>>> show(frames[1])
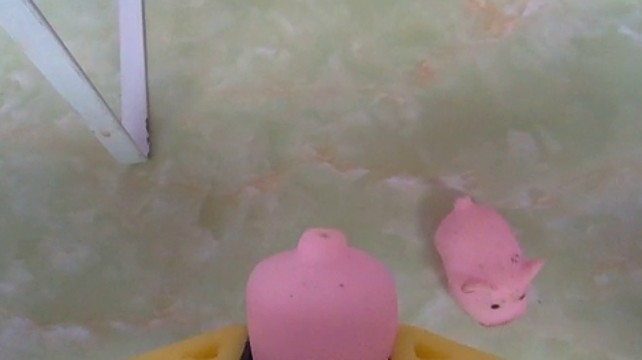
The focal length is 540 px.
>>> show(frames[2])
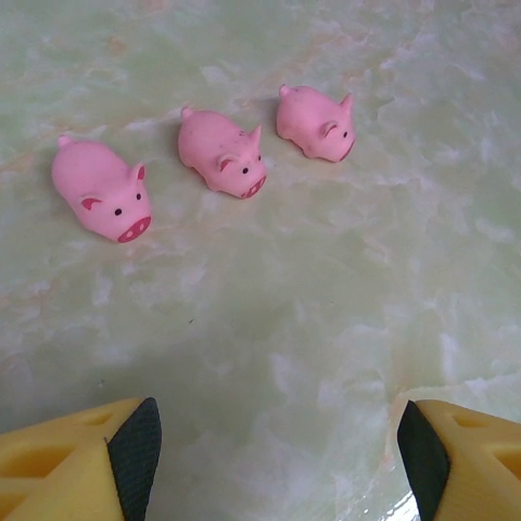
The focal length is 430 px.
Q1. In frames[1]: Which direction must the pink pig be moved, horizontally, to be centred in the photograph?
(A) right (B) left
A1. (B) left

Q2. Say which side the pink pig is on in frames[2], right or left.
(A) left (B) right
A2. (A) left

